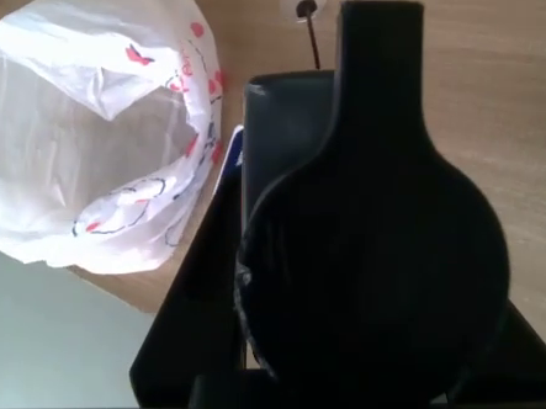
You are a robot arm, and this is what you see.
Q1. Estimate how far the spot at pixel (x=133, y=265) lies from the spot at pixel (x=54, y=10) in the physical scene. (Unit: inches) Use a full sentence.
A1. The distance separating the spot at pixel (x=54, y=10) and the spot at pixel (x=133, y=265) is roughly 10.8 in.

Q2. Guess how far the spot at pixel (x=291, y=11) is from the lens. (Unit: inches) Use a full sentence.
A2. The camera sees the spot at pixel (x=291, y=11) at a depth of 18.4 in.

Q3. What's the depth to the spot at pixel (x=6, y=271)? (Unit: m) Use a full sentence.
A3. The spot at pixel (x=6, y=271) has a depth from the camera of 1.617 m.

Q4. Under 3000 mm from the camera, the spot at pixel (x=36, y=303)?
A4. yes

